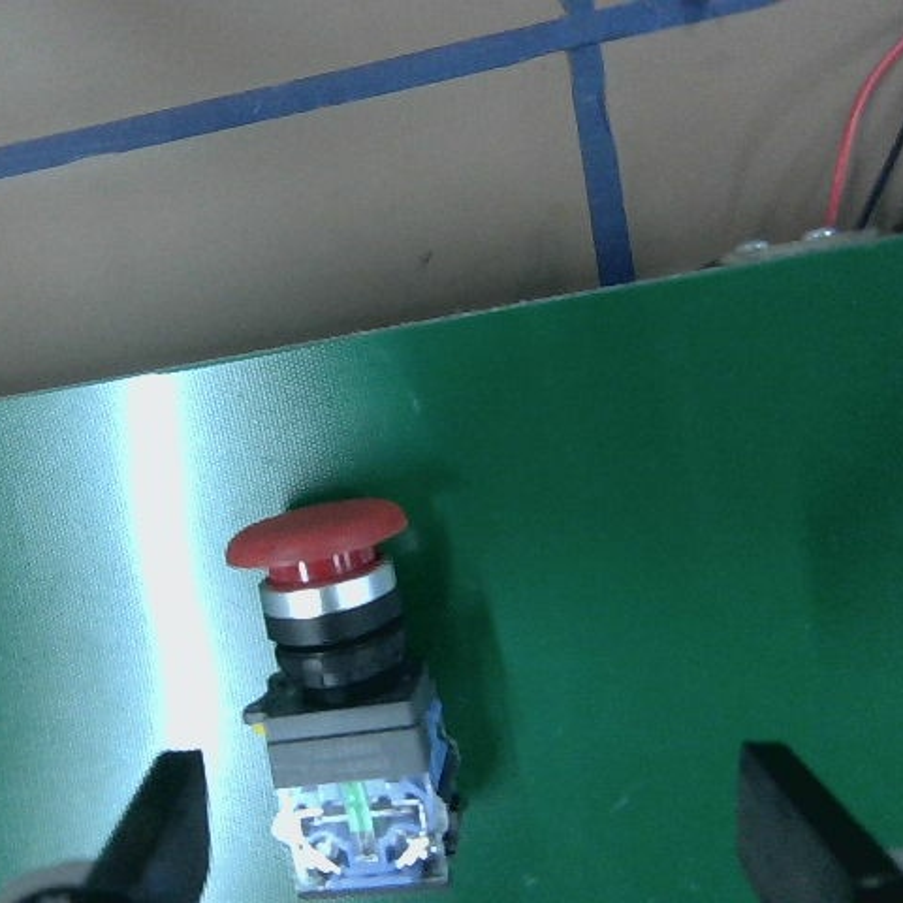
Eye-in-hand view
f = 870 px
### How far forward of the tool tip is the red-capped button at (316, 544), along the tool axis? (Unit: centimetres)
2.7

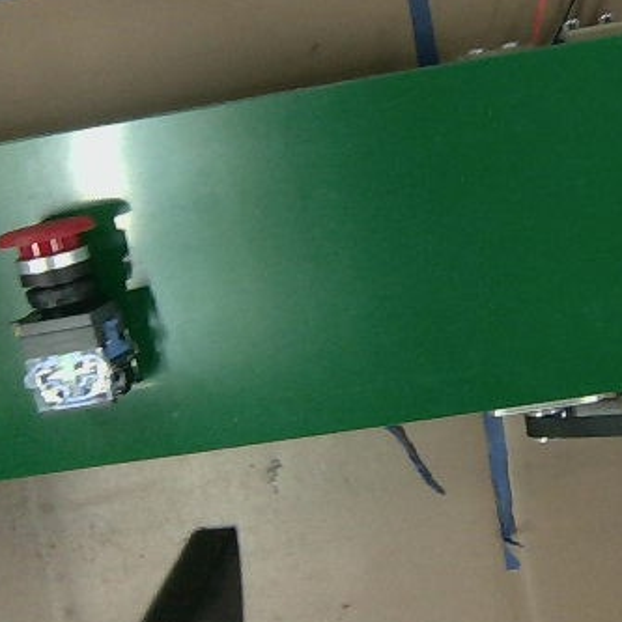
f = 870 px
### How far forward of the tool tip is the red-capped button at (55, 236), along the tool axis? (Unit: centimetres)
20.9

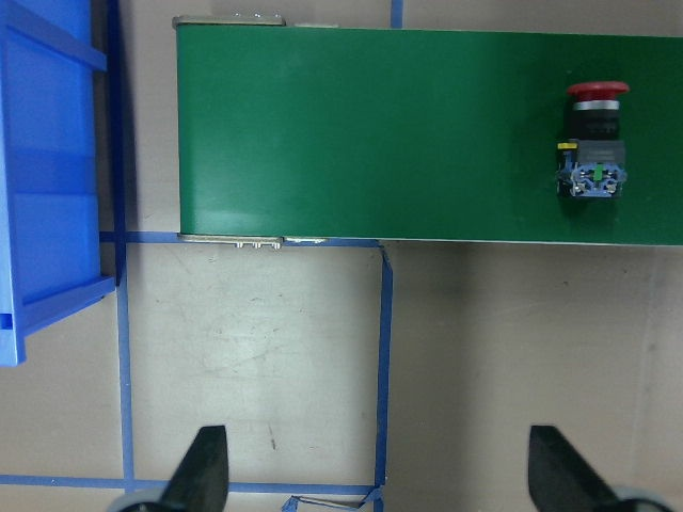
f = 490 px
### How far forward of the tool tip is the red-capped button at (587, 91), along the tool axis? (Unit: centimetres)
20.7

